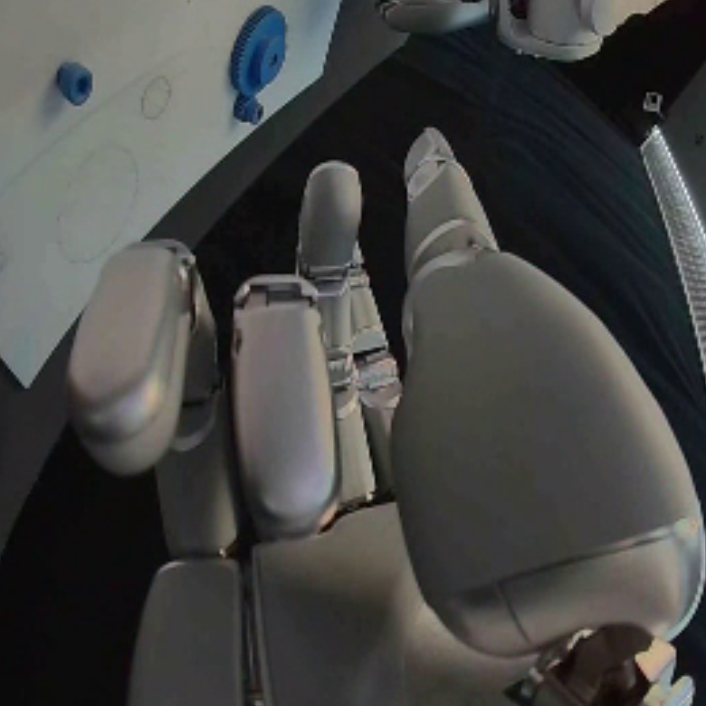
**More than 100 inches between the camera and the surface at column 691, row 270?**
no

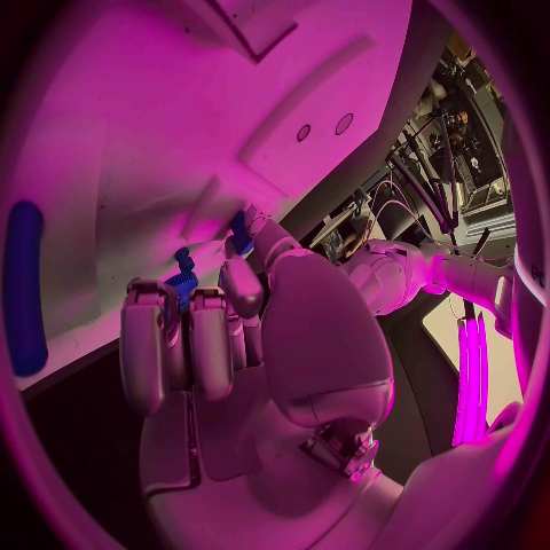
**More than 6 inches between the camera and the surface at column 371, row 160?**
yes

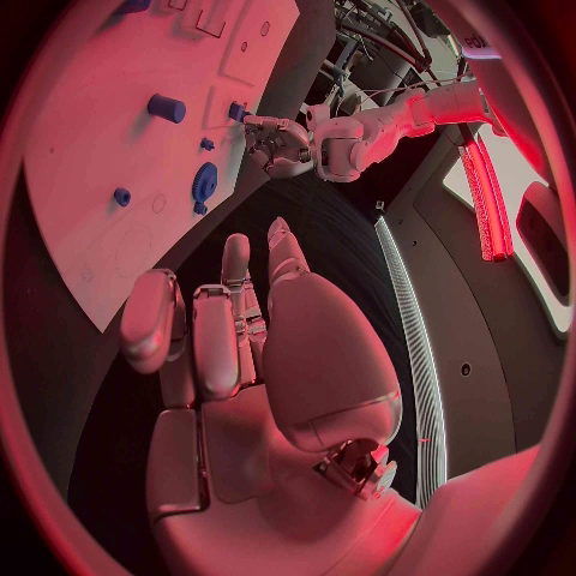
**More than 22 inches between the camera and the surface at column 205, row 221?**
no

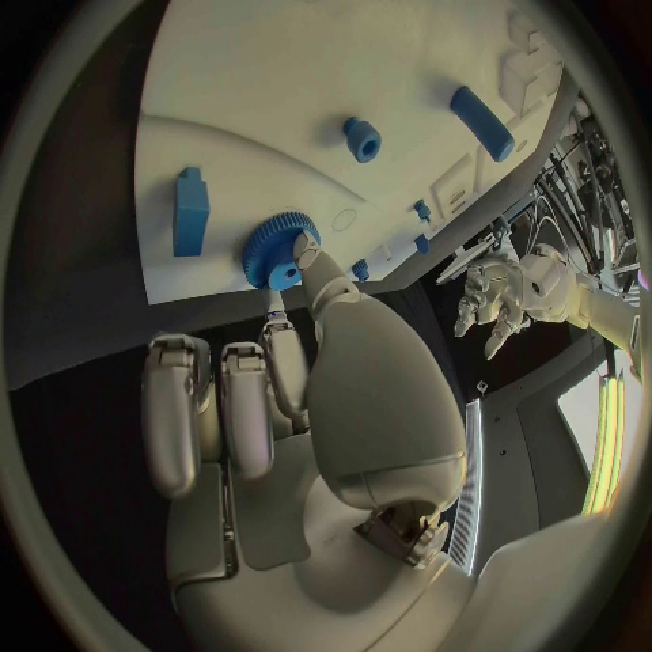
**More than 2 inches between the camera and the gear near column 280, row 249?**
yes

